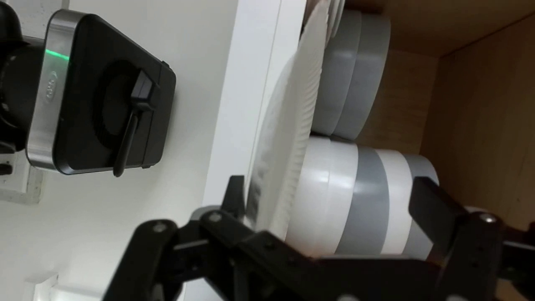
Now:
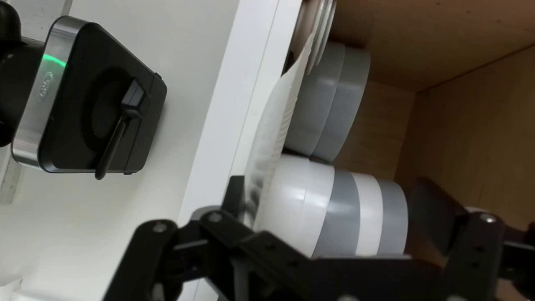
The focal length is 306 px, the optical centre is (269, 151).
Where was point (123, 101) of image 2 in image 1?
[133, 94]
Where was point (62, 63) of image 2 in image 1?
[65, 61]
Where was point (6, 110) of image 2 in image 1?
[17, 115]
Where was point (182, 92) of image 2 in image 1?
[191, 79]
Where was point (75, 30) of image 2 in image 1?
[73, 24]
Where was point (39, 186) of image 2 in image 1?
[62, 185]
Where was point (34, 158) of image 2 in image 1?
[50, 161]
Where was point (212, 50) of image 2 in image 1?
[218, 32]
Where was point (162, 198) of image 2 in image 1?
[182, 188]
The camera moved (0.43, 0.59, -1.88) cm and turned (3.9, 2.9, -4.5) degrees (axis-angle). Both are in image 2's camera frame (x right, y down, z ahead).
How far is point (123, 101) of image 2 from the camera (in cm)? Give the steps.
In image 1: (133, 94)
Lens distortion: small
Without the rotation = (133, 94) rotated by (-3.9, -2.9, 4.5) degrees = (120, 103)
Shift in x = 120 - 123 = -3 px, too small to triangulate
Estimated depth ≈ 41.8 cm
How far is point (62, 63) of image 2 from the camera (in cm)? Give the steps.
In image 1: (65, 61)
Lens distortion: small
Without the rotation = (65, 61) rotated by (-3.9, -2.9, 4.5) degrees = (53, 64)
Shift in x = 53 - 62 = -9 px, too small to triangulate
Estimated depth ≈ 31.3 cm
